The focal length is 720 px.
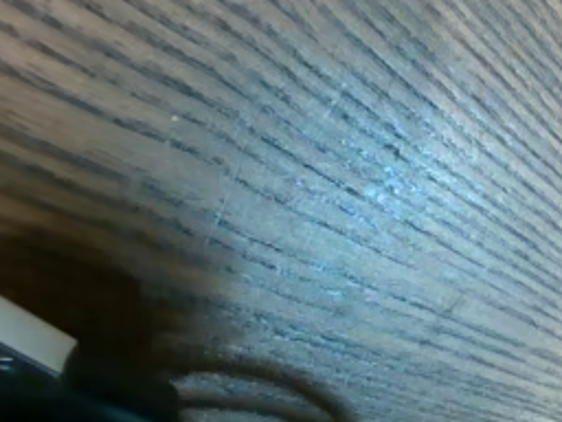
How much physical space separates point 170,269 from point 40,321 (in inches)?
0.66

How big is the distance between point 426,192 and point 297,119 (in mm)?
28

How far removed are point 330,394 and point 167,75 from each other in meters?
0.06

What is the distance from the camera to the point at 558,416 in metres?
0.17

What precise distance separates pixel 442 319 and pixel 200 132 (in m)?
0.06

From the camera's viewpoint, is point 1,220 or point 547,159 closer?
point 1,220

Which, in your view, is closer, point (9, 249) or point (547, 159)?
point (9, 249)

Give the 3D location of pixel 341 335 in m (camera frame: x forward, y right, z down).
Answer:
(0.116, 0.010, 0.020)

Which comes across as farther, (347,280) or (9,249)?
(347,280)

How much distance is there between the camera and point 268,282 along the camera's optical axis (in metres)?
0.10

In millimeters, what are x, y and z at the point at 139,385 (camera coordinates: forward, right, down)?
(97, -18, 23)

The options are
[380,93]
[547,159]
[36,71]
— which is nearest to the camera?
[36,71]

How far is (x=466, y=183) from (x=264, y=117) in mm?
40

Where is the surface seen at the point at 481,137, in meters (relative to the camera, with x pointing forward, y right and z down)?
(0.110, 0.032, -0.012)

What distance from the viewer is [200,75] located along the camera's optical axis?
0.09 meters

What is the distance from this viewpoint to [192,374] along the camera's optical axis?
10.5 centimetres

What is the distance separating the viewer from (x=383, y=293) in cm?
11.6

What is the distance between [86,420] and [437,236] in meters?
0.06

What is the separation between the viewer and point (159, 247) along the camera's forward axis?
0.09 metres

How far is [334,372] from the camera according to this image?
11.9 centimetres

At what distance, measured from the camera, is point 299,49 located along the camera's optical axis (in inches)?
3.51

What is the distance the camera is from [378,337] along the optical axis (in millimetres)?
121

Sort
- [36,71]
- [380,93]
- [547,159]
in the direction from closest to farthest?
[36,71] → [380,93] → [547,159]
